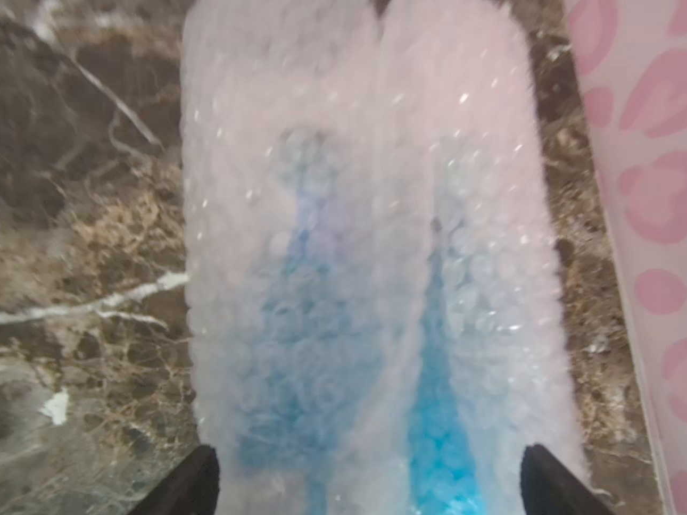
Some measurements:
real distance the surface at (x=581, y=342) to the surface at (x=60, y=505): 25.9 centimeters.
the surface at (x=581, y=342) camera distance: 20.3 centimeters.
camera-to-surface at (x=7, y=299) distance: 14.6 centimeters.
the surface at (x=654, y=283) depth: 25.8 centimeters.
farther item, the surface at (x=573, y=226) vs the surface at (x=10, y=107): The surface at (x=573, y=226).
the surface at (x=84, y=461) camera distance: 14.5 centimeters.
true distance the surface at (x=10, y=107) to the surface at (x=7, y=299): 7.2 centimeters.
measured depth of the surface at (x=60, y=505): 14.2 centimeters.
